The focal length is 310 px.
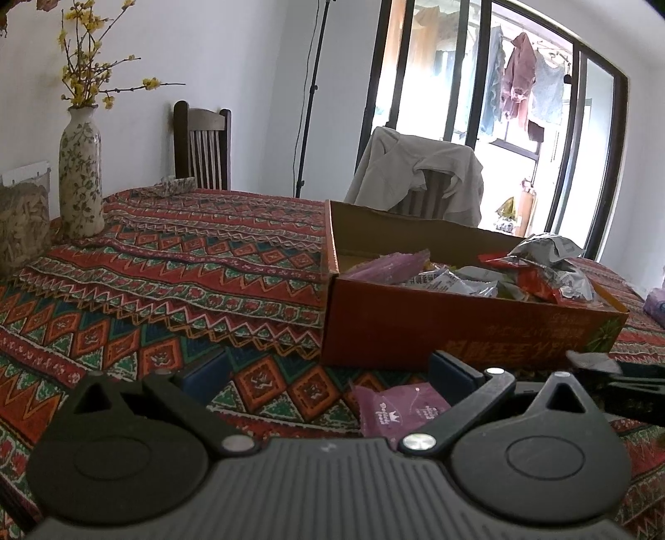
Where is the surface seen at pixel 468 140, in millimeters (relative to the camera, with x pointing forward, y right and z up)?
(1847, 952, 942)

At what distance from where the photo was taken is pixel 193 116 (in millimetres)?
753

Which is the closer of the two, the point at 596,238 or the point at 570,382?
the point at 570,382

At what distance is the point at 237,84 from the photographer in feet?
3.65

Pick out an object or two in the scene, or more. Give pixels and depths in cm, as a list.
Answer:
- table (174, 266): 31.6 cm
- floral vase (81, 175): 30.8 cm

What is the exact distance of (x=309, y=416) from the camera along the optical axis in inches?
6.76

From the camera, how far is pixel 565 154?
1.79 metres

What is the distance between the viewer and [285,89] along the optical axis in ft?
5.41

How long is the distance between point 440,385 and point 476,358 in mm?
120

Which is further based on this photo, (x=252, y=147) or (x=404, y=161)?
(x=252, y=147)

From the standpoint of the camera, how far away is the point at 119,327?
20.5 cm

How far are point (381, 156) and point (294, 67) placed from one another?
1.00 meters

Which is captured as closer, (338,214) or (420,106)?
(338,214)

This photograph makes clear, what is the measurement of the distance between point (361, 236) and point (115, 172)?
0.56m

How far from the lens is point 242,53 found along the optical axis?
1036mm

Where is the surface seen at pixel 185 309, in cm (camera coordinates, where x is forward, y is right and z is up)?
(24.5, -12.4, -2.8)

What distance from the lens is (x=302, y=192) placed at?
186.5 cm

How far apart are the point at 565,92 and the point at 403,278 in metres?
3.53
